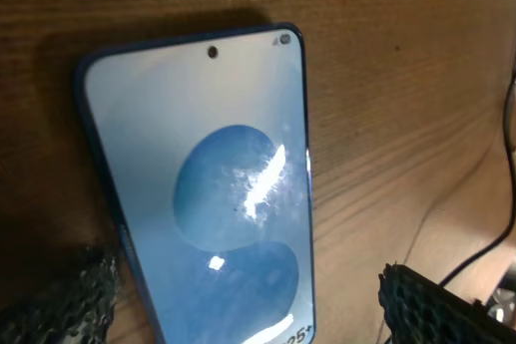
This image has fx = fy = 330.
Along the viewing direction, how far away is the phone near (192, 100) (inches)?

around 3.5 inches

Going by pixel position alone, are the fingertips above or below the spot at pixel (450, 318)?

above

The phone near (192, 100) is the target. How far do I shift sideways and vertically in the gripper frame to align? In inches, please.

0.6 inches to the left; 1.9 inches up

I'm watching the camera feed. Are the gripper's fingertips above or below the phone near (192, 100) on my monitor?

below

